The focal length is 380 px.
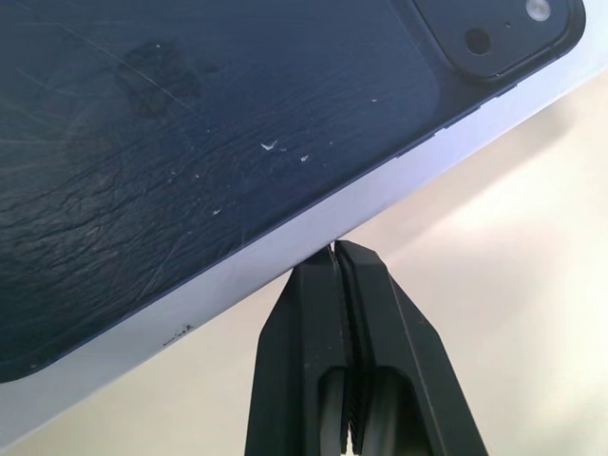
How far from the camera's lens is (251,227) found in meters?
0.084

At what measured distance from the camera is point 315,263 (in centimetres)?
8.4

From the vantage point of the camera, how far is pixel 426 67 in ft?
0.306

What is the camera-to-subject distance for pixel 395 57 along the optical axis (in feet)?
0.302

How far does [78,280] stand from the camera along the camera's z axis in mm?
78

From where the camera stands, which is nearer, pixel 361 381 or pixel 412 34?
pixel 361 381

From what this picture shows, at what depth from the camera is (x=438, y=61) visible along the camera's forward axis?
0.094 m

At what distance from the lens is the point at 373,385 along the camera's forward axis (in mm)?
60

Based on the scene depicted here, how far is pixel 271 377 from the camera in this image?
2.38 inches

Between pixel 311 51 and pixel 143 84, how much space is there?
0.039 m

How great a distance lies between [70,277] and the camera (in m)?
0.077

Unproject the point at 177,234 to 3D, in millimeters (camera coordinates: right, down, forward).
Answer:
(-26, 1, 81)

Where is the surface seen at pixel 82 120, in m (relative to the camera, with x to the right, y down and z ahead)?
(-0.046, -0.023, 0.078)

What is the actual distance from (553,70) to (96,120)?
11.3cm

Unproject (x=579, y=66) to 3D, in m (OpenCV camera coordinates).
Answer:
(0.075, -0.043, 0.099)

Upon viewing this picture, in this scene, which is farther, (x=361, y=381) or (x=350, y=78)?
(x=350, y=78)

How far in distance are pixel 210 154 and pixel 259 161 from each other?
0.011 m

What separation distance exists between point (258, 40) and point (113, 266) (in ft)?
0.197

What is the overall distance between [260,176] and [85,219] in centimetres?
3.8

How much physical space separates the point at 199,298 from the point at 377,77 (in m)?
0.066
